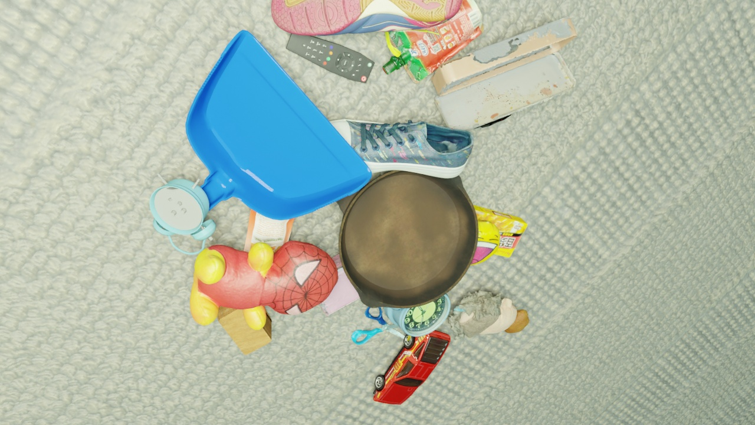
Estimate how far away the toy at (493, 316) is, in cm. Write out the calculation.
Edge pixels: (448, 320), (527, 312)
Physical size across the line of sight ≈ 15.4 cm
Size in the image = √((527 − 448)² + (320 − 312)²) = 79 px
Focal length ≈ 540 px
Distance = focal length × physical size ÷ size in the image = 540 × 15.4 ÷ 79 = 105.3 cm
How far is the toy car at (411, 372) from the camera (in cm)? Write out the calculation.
Edge pixels: (437, 330), (383, 403)
Physical size across the line of sight ≈ 17.6 cm
Size in the image = √((437 − 383)² + (403 − 330)²) = 91 px
Distance = focal length × physical size ÷ size in the image = 540 × 17.6 ÷ 91 = 104.4 cm
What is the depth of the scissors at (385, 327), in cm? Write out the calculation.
Edge pixels: (352, 341), (403, 333)
Physical size across the line of sight ≈ 9.7 cm
Size in the image = √((403 − 352)² + (341 − 333)²) = 52 px
Distance = focal length × physical size ÷ size in the image = 540 × 9.7 ÷ 52 = 100.7 cm
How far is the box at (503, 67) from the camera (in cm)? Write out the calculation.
Edge pixels: (436, 97), (574, 37)
Physical size across the line of sight ≈ 22.2 cm
Size in the image = √((574 − 436)² + (97 − 37)²) = 150 px
Distance = focal length × physical size ÷ size in the image = 540 × 22.2 ÷ 150 = 79.9 cm
